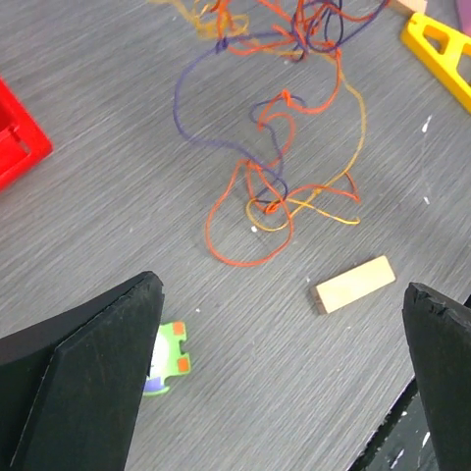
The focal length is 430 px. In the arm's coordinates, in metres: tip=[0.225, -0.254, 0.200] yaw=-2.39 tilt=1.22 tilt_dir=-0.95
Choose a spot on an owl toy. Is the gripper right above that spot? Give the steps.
Owl toy: at (166, 358)
Going straight down, the gripper lands at: (198, 335)
Error right in the picture ≈ -0.023 m
Error up in the picture ≈ -0.018 m
Picture right, in the arm's axes = (cos(yaw), sin(yaw)) = (cos(-2.39), sin(-2.39)) = (-0.731, -0.683)
Picture up, in the arm's axes = (-sin(yaw), cos(yaw)) = (0.683, -0.731)
Move = error right × picture right + error up × picture up = -0.023 × (-0.731, -0.683) + (-0.018) × (0.683, -0.731) = (0.005, 0.029) m
Goal = tip + move = (0.225, -0.254) + (0.005, 0.029) = (0.230, -0.225) m
Distance to move = √(0.005² + 0.029²) = 0.029 m
Lined up (within 0.02 m)? 0.029 ≥ 0.02, so no
